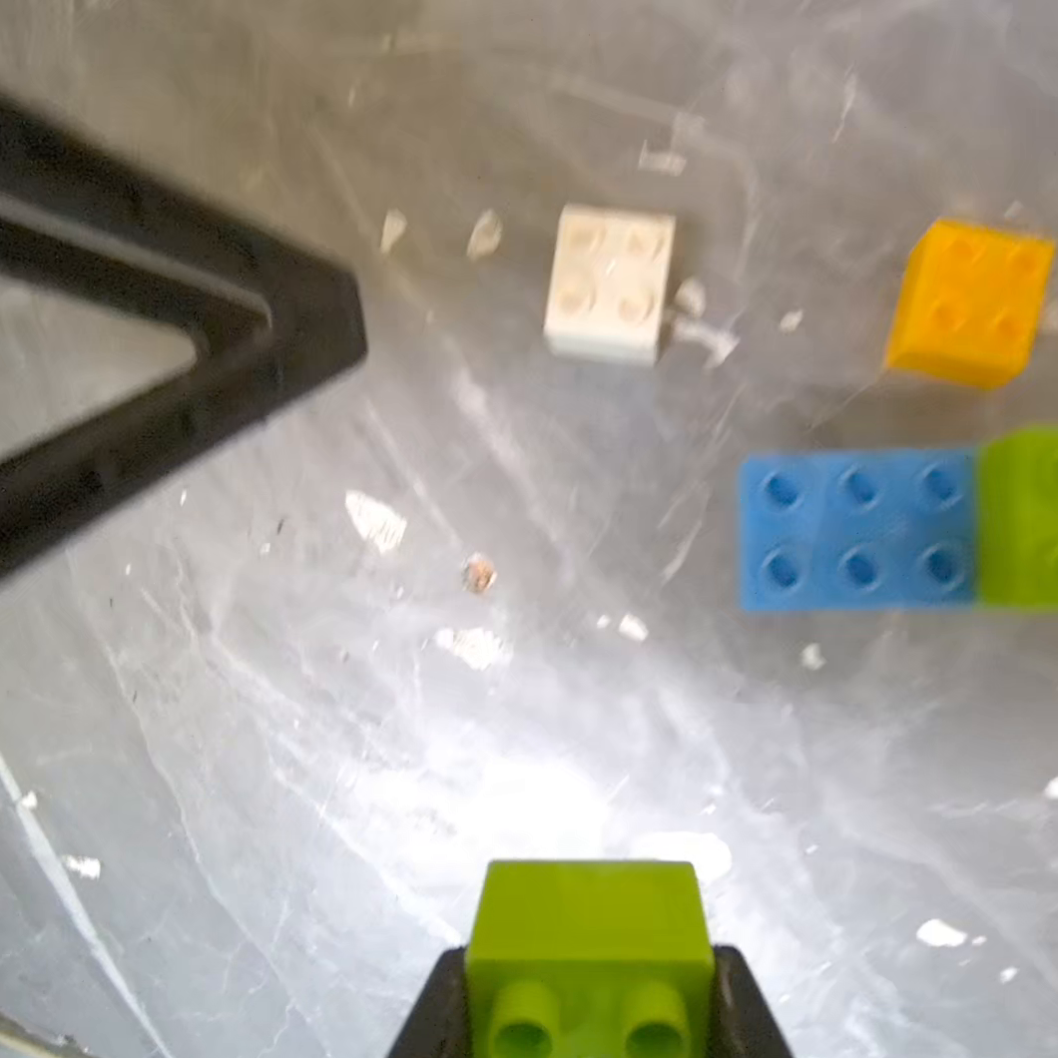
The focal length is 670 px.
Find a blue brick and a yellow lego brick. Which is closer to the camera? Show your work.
Blue brick: pixel (859, 526), depth ≈ 14.1 cm
Yellow lego brick: pixel (979, 271), depth ≈ 17.0 cm
Depths: 14.1 < 17.0
Closer to the camera: blue brick
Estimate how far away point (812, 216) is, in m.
0.195
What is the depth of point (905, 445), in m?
0.194
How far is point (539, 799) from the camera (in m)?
0.208
